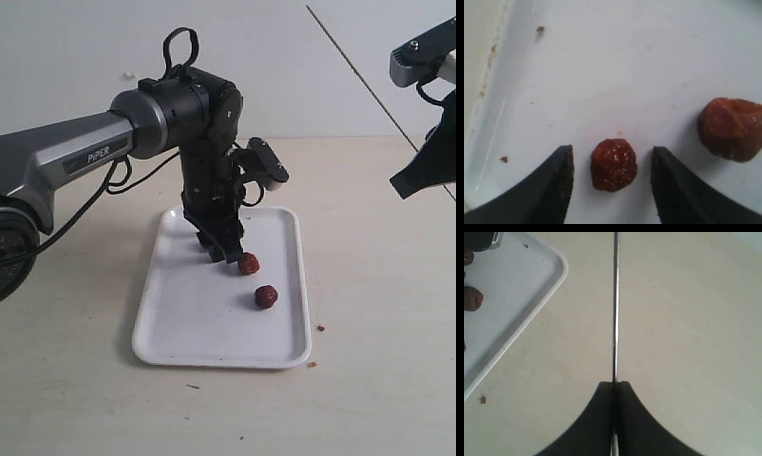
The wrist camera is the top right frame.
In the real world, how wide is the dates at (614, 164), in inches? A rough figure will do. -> ~1 in
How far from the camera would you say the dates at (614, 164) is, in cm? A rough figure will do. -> ~11 cm
